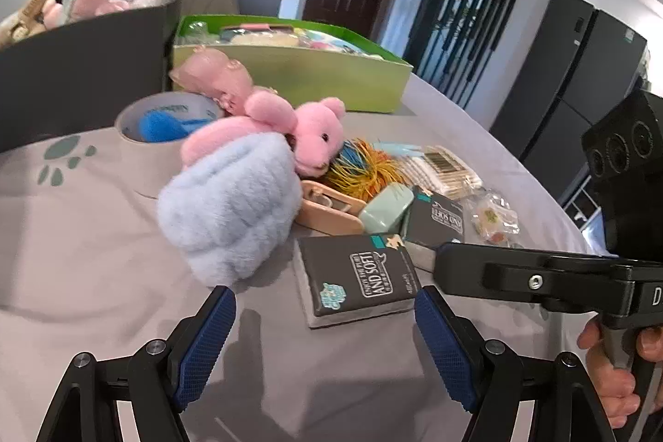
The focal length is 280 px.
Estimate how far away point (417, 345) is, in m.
0.140
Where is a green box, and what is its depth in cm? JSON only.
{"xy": [304, 75], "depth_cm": 26.0}
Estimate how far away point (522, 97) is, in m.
1.735
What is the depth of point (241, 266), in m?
0.128
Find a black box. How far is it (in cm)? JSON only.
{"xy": [350, 277], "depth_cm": 14.0}
